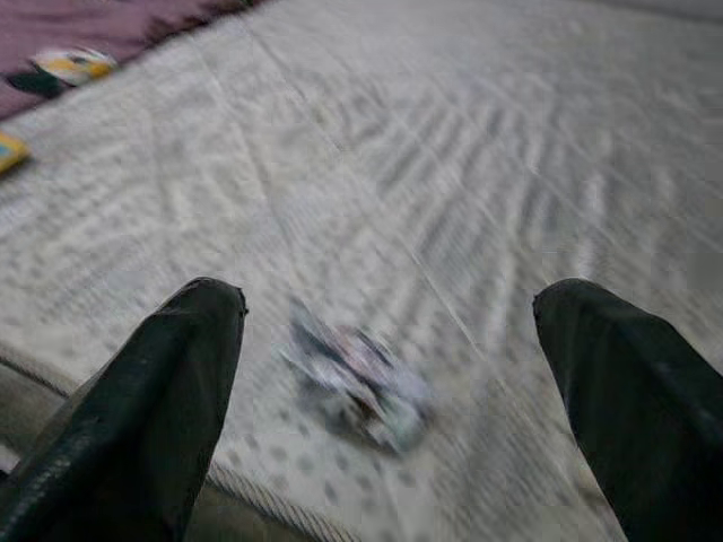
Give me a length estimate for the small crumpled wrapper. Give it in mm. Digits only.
103
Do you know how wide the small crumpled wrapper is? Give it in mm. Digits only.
62
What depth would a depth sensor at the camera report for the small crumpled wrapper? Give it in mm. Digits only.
272
